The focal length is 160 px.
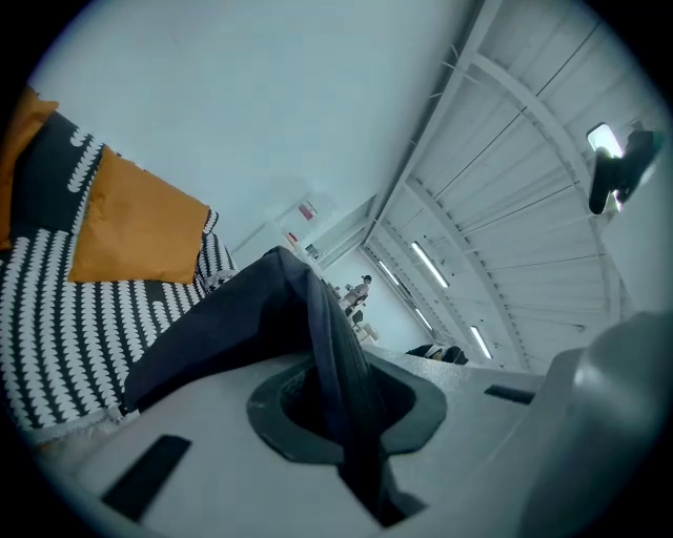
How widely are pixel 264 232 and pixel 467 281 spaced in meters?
3.685

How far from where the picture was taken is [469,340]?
12.618ft

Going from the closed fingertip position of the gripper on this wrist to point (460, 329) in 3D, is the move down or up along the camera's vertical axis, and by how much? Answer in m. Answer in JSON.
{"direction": "down", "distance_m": 1.792}

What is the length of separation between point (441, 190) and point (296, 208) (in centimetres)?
214.8

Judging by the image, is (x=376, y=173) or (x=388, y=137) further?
(x=376, y=173)

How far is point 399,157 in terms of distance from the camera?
6.125 feet

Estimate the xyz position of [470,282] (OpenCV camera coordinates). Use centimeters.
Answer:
(270.4, 28.3, 269.9)

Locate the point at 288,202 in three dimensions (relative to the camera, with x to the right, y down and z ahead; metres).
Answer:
(-0.418, -0.559, 1.255)

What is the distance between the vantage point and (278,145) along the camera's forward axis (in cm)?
72.9

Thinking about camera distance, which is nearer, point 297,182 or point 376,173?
point 297,182

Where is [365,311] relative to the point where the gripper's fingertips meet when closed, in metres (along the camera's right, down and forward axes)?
(0.974, 1.511, 5.467)

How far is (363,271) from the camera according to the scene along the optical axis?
5549mm

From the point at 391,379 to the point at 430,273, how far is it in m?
4.762

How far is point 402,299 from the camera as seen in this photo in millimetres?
5519

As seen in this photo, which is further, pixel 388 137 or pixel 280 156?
pixel 388 137

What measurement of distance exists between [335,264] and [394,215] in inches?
104.52

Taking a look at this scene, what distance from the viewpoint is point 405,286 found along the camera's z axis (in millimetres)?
5154

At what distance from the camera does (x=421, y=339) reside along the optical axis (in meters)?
5.319

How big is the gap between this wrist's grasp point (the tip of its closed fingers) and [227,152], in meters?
0.927

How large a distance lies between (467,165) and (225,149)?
7.575ft

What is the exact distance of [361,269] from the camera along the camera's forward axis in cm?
554.4

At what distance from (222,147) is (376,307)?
5747 mm

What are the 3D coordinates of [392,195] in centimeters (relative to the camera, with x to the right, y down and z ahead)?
(104.9, -139.6, 281.9)

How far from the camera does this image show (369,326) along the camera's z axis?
563.0 centimetres

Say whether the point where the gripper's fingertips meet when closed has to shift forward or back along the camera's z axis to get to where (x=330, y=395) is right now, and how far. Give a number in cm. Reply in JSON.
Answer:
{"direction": "back", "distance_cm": 4.0}

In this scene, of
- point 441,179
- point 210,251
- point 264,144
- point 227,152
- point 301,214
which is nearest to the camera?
point 227,152

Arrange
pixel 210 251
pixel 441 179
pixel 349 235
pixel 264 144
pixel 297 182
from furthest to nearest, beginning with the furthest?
pixel 349 235, pixel 441 179, pixel 297 182, pixel 210 251, pixel 264 144
